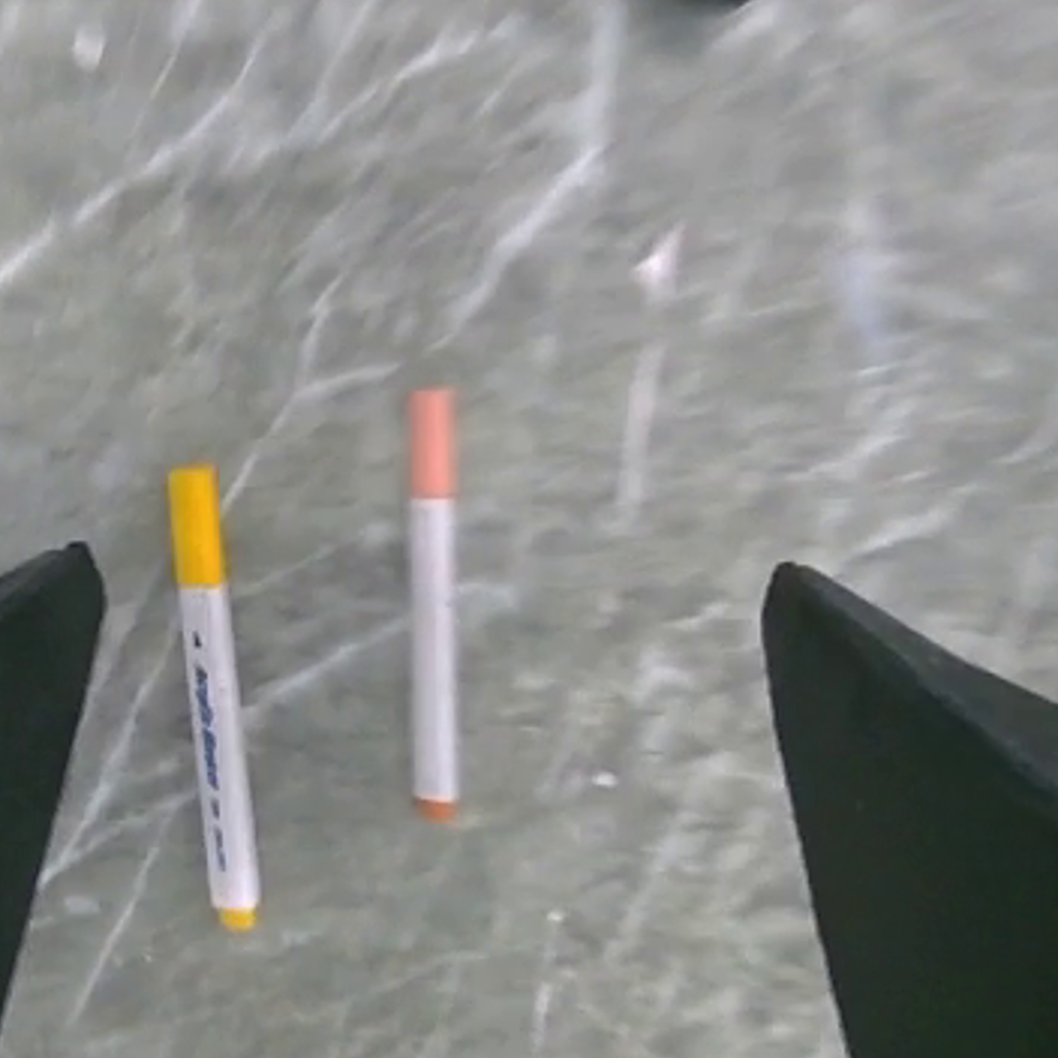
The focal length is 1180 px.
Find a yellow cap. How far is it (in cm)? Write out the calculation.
Pixel: (190, 524)
Edges: (190, 468), (202, 588)
Apparent size = sqrt((202 - 190)**2 + (588 - 468)**2) = 121 px
Actual size ~ 3.1 cm
Depth = focal length * actual size / apparent size = 1180 * 3.1 / 121 = 30.2 cm
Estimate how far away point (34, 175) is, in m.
0.285
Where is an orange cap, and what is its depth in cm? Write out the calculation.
Pixel: (431, 443)
Edges: (432, 389), (432, 497)
Apparent size = 497 - 389 = 108 px
Actual size ~ 3.0 cm
Depth = focal length * actual size / apparent size = 1180 * 3.0 / 108 = 32.8 cm
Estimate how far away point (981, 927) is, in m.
0.086
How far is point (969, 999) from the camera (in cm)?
8.9
